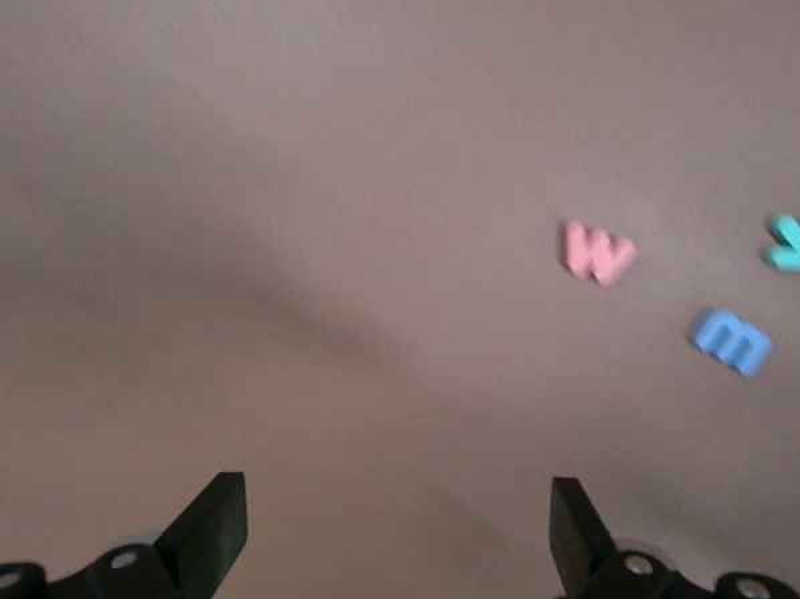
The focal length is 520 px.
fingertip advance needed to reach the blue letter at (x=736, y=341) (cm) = 12
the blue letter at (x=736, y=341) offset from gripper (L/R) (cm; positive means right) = +17
